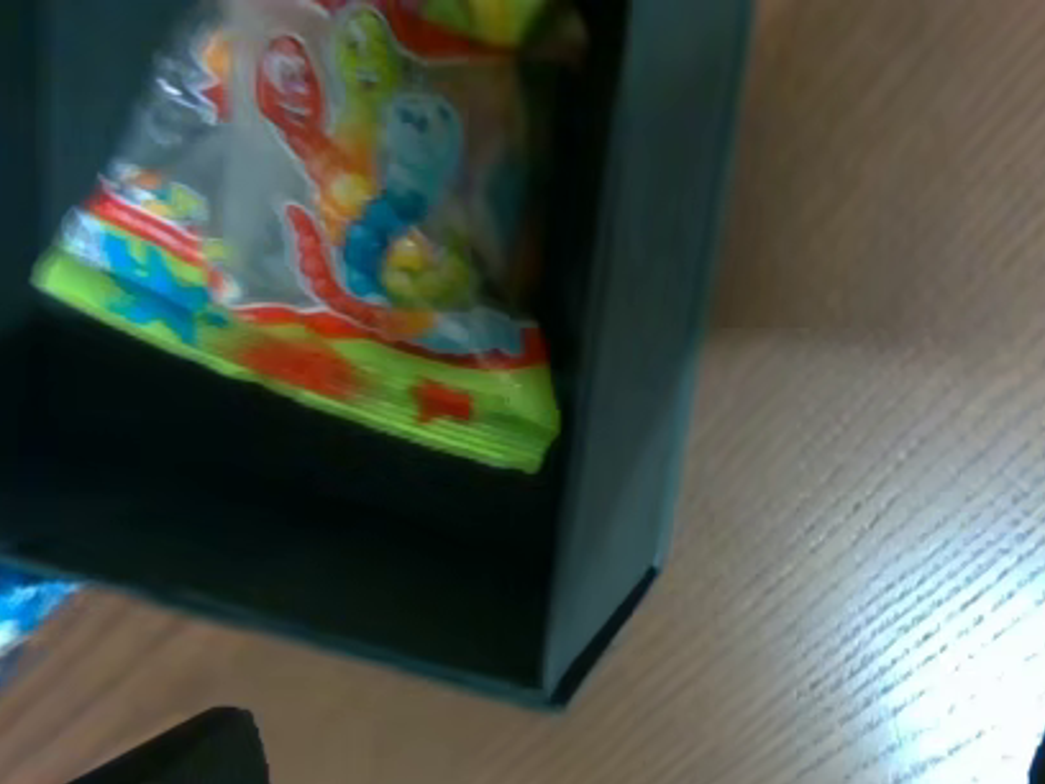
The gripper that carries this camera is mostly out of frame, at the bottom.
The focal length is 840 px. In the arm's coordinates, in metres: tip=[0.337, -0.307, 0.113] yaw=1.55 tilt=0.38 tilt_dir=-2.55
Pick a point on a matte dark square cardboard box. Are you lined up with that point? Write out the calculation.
Matte dark square cardboard box: at (26, 439)
Going straight down, the gripper lands at: (741, 531)
Offset right in the image ≈ -0.207 m
Offset up in the image ≈ 0.017 m
Image right, in the arm's axes = (cos(yaw), sin(yaw)) = (cos(1.55), sin(1.55)) = (0.021, 1.000)
Image up, in the arm's axes = (-sin(yaw), cos(yaw)) = (-1.000, 0.021)
Move = offset right · image right + offset up · image up = -0.207 · (0.021, 1.000) + 0.017 · (-1.000, 0.021) = (-0.021, -0.207) m
Goal = tip + move = (0.337, -0.307) + (-0.021, -0.207) = (0.316, -0.514) m
Distance to move = √((-0.021)² + (-0.207)²) = 0.208 m
Lined up (within 0.02 m)? 0.208 ≥ 0.02, so no
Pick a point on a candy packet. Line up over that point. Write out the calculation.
Candy packet: at (300, 239)
Going straight down, the gripper lands at: (741, 531)
Offset right in the image ≈ -0.086 m
Offset up in the image ≈ 0.067 m
Image right, in the arm's axes = (cos(yaw), sin(yaw)) = (cos(1.55), sin(1.55)) = (0.021, 1.000)
Image up, in the arm's axes = (-sin(yaw), cos(yaw)) = (-1.000, 0.021)
Move = offset right · image right + offset up · image up = -0.086 · (0.021, 1.000) + 0.067 · (-1.000, 0.021) = (-0.069, -0.085) m
Goal = tip + move = (0.337, -0.307) + (-0.069, -0.085) = (0.268, -0.392) m
Distance to move = √((-0.069)² + (-0.085)²) = 0.109 m
Lined up before the move (within 0.02 m)? 0.109 ≥ 0.02, so no
